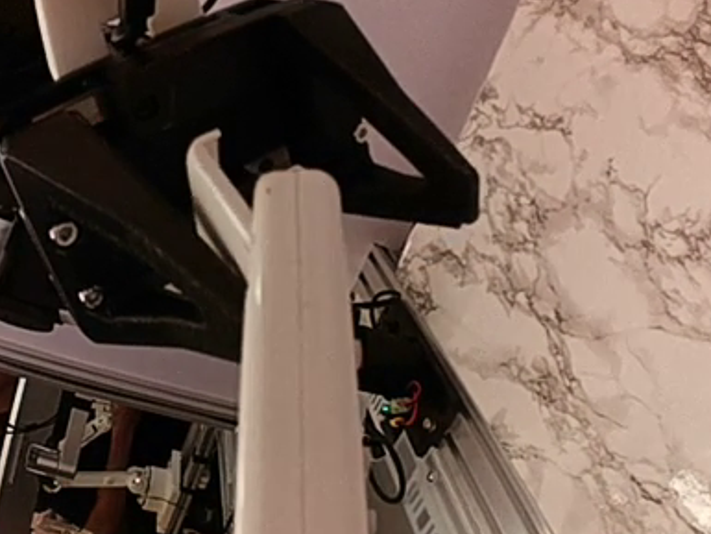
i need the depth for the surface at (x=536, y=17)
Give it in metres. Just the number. 0.595
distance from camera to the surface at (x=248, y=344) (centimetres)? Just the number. 9.1
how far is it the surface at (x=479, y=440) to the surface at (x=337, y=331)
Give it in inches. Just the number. 17.4
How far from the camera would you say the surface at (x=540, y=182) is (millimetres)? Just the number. 532
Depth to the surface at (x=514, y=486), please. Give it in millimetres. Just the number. 445
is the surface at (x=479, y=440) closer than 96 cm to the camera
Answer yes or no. yes
